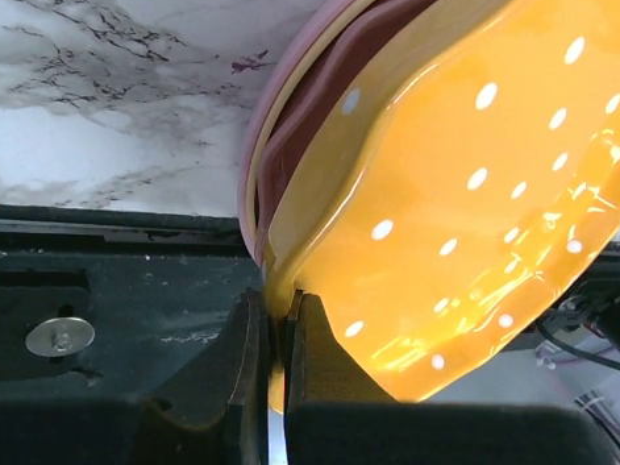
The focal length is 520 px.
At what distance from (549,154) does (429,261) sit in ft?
0.202

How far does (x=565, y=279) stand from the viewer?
248 mm

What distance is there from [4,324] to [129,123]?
116 mm

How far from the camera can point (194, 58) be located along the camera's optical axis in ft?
0.599

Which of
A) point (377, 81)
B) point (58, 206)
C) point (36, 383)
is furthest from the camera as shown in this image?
point (36, 383)

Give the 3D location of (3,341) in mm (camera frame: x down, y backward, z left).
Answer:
(51, -237, 143)

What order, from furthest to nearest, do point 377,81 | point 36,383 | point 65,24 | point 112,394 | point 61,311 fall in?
point 112,394 → point 36,383 → point 61,311 → point 65,24 → point 377,81

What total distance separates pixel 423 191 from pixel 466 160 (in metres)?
0.019

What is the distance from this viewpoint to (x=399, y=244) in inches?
6.80

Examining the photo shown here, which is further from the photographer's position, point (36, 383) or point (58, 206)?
point (36, 383)

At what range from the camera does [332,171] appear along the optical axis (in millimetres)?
113

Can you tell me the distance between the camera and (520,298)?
249 mm

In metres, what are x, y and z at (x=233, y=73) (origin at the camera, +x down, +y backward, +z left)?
(-0.059, -0.192, 0.028)

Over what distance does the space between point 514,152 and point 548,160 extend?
0.027 meters

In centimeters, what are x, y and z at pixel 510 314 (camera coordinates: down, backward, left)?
(3.9, -24.8, -9.7)

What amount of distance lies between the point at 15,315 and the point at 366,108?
0.198 meters

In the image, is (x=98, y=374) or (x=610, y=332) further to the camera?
(x=610, y=332)

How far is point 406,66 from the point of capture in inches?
4.28

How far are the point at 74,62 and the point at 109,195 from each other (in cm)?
5.8

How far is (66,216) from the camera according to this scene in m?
0.212

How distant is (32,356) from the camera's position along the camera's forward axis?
25.2cm

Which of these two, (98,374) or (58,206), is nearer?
(58,206)

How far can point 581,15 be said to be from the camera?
0.152 meters
